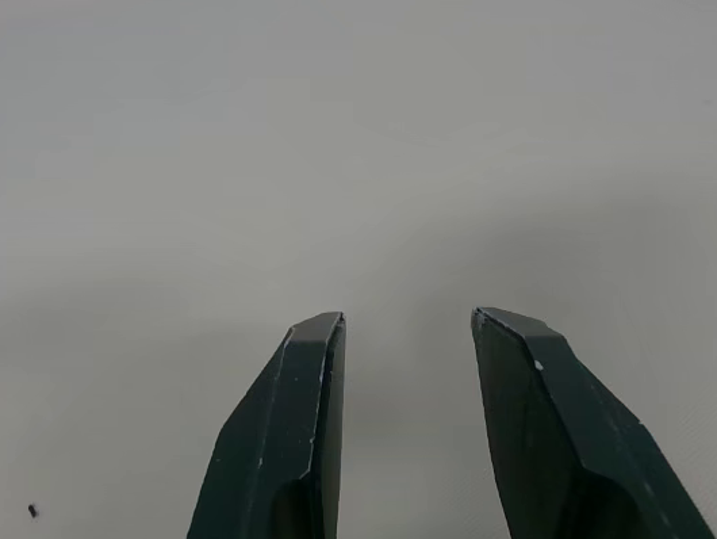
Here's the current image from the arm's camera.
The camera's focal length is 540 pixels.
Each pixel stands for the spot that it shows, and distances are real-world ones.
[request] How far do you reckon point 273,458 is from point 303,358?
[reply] 1.7 cm
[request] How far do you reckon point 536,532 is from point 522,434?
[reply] 1.2 cm
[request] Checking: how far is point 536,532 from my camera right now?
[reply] 6.9 cm
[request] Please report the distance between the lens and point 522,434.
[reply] 7.4 cm
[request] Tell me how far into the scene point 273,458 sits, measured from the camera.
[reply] 6.1 cm
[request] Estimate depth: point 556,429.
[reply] 6.5 cm
